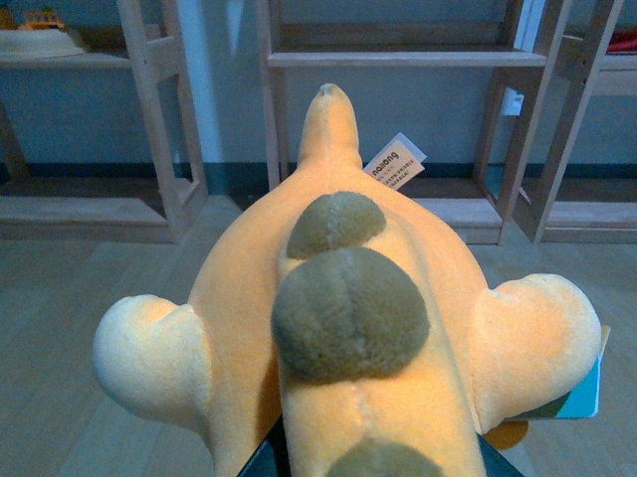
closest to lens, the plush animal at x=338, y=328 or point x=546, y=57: plush animal at x=338, y=328
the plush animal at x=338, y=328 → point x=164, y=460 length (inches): 26.8
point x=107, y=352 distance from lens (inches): 5.1
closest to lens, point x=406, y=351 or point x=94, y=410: point x=406, y=351
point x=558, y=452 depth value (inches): 24.1
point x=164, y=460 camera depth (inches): 23.9
